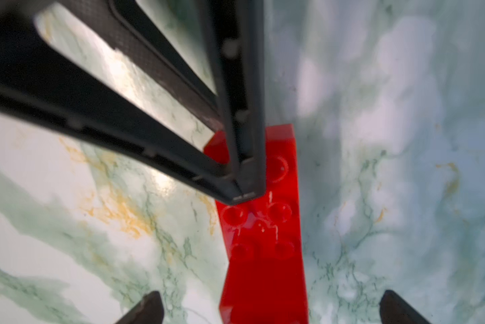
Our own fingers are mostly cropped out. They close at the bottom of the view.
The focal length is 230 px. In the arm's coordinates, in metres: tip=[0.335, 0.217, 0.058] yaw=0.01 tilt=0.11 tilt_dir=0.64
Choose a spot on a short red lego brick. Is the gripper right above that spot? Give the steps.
Short red lego brick: pixel (263, 304)
Where the gripper would land: (264, 305)
Offset right in the picture ≈ -0.002 m
Offset up in the picture ≈ 0.016 m
Picture right, in the arm's axes = (cos(yaw), sin(yaw)) = (cos(0.01), sin(0.01)) = (1.000, 0.010)
Picture up, in the arm's axes = (-sin(yaw), cos(yaw)) = (-0.010, 1.000)
Move = offset right * picture right + offset up * picture up = -0.002 * (1.000, 0.010) + 0.016 * (-0.010, 1.000) = (-0.002, 0.016) m
Target = tip + move = (0.335, 0.217) + (-0.002, 0.016) = (0.333, 0.233) m
Length of the move = sqrt((-0.002)^2 + 0.016^2) = 0.016 m
Lined up (within 0.02 m)? 0.016 < 0.02, so yes
